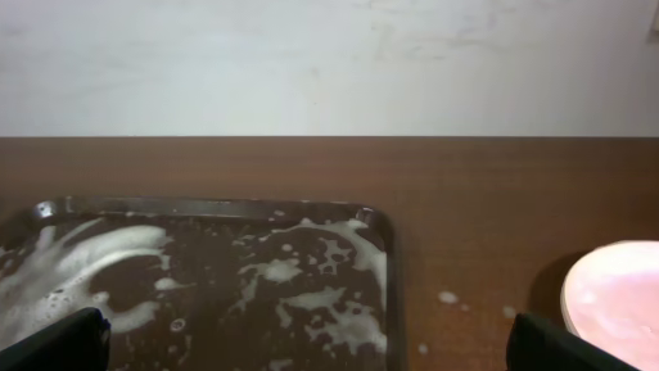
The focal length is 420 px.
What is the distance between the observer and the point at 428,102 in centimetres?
59.3

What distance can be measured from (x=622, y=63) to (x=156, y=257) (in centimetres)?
60.7

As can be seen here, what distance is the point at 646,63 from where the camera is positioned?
548 millimetres

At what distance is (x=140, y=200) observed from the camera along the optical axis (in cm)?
45.8

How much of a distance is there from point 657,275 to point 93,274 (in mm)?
468

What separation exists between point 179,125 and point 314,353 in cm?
46.8

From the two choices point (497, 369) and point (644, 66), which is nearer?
point (497, 369)

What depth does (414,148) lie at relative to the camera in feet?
1.926

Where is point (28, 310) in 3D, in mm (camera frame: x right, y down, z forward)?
(-248, 103, 329)

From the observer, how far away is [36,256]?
15.37 inches

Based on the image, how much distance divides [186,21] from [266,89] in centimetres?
14.3

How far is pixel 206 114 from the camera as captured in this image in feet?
2.065

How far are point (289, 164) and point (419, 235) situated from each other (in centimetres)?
21.1

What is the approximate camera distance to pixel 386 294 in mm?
336

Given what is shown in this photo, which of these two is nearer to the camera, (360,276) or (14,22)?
(360,276)

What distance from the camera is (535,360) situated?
8.7 cm

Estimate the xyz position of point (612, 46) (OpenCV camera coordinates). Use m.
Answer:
(0.357, -0.176, 0.540)

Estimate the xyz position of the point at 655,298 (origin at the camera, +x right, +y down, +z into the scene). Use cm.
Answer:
(23.8, 8.3, 31.7)

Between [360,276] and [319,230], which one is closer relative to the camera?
[360,276]

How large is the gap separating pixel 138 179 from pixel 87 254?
0.518 ft

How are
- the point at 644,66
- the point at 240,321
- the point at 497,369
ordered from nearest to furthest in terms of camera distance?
the point at 497,369 → the point at 240,321 → the point at 644,66

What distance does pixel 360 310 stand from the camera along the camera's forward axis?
324 mm

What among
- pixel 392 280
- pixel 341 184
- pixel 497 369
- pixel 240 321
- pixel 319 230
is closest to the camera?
pixel 497 369
